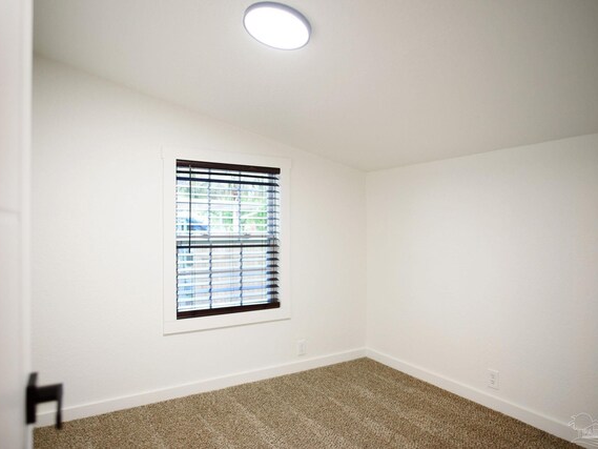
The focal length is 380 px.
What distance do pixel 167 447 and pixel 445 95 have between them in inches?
102

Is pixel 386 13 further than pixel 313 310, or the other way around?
pixel 313 310

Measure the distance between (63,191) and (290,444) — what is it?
217 centimetres

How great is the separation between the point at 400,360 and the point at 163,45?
313 cm

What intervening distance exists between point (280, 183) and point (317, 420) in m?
1.89

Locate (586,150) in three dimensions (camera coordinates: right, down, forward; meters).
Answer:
(1.71, -0.44, 2.30)

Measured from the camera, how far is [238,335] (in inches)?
125

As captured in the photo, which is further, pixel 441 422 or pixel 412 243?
pixel 412 243

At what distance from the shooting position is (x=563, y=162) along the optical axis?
7.89ft

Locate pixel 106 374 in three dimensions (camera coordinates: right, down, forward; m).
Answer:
(-1.34, 1.05, 2.63)

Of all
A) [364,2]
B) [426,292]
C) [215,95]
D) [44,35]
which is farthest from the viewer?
[426,292]

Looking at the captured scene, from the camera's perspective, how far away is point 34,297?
2.41 metres

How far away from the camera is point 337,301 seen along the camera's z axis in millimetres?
3741

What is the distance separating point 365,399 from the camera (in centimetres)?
289

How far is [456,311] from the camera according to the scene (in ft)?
9.96

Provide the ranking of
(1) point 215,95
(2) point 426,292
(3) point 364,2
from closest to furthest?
(3) point 364,2 < (1) point 215,95 < (2) point 426,292

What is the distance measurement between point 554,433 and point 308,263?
2.11 m

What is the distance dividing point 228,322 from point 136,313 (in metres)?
0.72

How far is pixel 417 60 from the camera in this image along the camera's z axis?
6.16 feet

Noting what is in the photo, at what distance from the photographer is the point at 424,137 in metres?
2.75

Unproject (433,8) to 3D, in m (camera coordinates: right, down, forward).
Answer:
(0.53, -0.86, 1.53)

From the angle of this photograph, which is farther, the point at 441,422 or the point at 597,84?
the point at 441,422

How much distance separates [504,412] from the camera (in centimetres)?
266
